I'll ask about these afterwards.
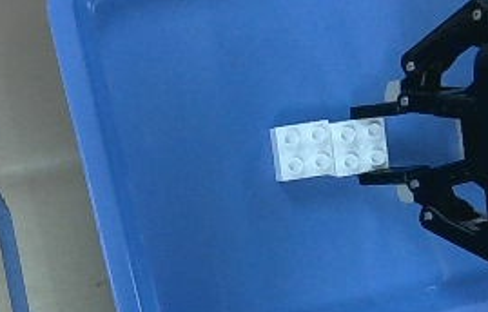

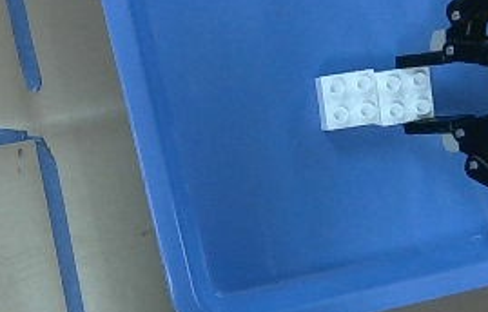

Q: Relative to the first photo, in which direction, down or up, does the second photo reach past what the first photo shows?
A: Down
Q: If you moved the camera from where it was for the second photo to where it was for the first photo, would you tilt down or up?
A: Up
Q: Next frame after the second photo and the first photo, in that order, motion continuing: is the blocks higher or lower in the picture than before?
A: Lower
